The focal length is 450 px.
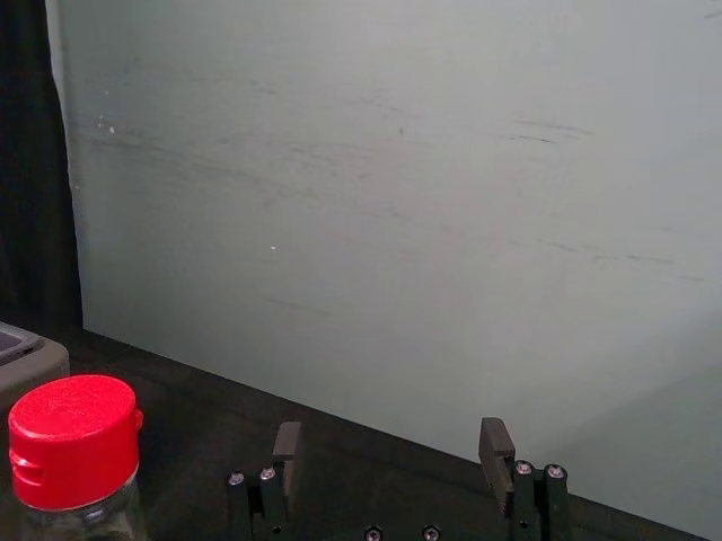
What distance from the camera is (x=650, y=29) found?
499 millimetres

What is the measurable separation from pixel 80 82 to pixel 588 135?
2.627 ft

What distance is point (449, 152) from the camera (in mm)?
600

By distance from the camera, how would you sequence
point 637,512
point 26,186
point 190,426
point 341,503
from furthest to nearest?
point 26,186
point 637,512
point 190,426
point 341,503

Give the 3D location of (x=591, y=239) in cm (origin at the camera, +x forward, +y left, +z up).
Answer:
(57.8, -30.3, 4.2)

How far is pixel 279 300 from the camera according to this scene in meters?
0.751

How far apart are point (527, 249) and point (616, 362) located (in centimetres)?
20.1

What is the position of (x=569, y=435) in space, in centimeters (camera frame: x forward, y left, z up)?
(66.2, -31.4, -24.7)

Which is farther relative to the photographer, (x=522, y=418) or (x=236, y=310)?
(x=236, y=310)

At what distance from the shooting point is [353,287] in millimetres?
702

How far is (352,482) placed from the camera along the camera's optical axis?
34.1 cm

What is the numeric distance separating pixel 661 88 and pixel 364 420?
63.8 cm

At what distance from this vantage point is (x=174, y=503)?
305 millimetres

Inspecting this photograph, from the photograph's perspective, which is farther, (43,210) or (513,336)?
(43,210)

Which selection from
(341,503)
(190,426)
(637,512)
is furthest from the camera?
(637,512)

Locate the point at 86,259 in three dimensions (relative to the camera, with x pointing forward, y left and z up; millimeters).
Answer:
(859, 534, 23)

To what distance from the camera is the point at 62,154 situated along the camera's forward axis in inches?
30.30

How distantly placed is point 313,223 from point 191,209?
22.5cm

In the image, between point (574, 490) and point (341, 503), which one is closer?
point (341, 503)

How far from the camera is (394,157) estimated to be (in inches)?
24.58

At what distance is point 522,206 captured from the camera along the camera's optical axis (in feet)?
1.941

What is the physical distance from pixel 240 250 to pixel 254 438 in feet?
1.408

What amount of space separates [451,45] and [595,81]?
0.179 m
